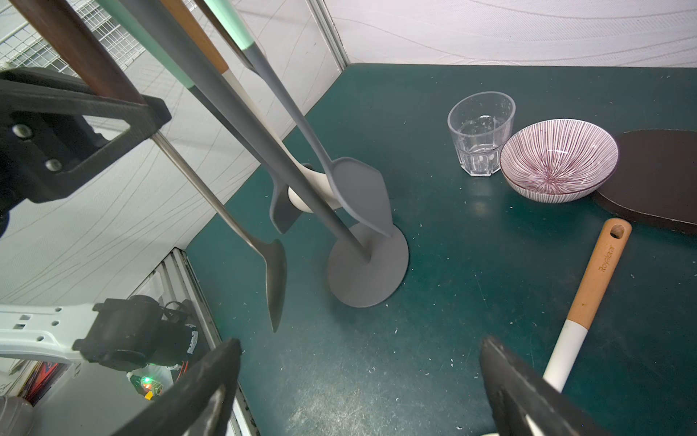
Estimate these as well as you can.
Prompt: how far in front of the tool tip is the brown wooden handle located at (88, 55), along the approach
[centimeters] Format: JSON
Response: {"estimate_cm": 10.8}

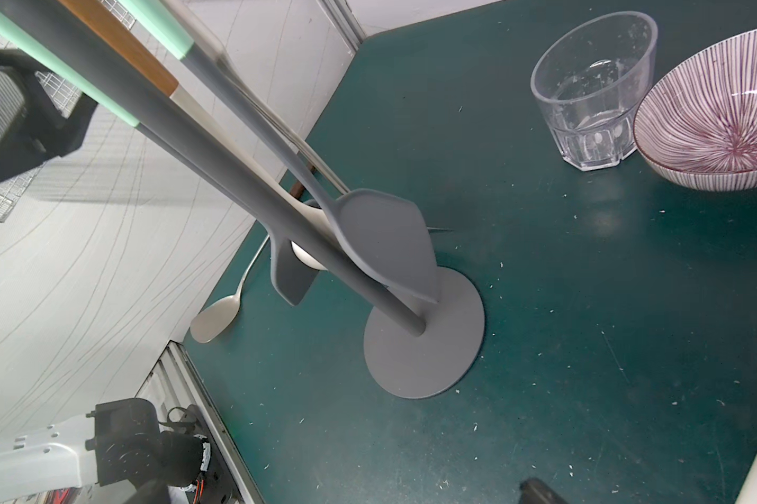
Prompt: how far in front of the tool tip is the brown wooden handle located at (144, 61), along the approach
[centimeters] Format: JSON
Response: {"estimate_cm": 15.0}

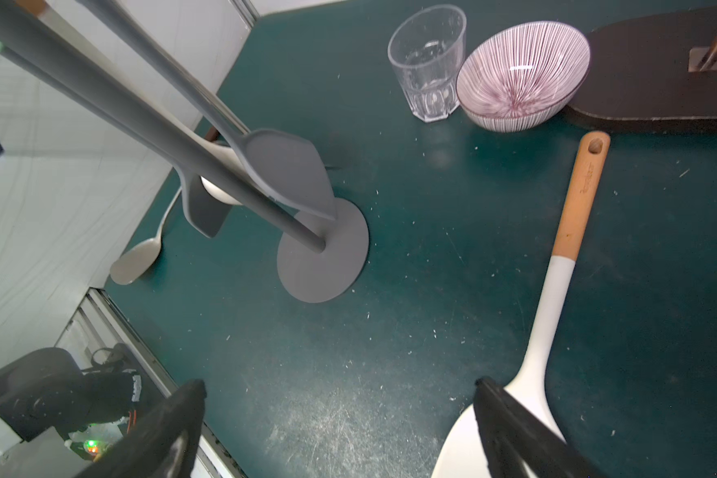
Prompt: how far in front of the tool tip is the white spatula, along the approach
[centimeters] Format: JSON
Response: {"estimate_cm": 4.7}

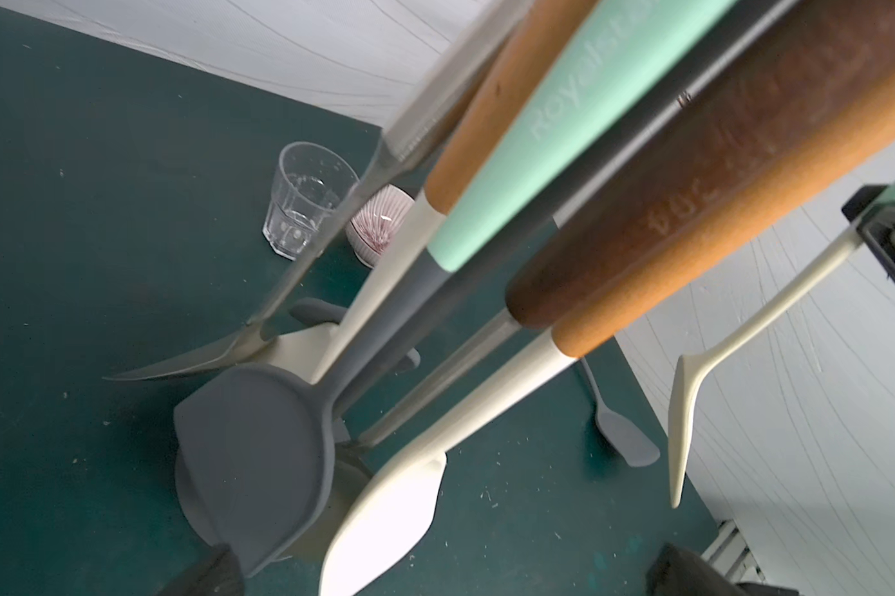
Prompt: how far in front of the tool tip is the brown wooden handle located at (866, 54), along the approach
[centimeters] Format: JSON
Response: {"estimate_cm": 1.8}

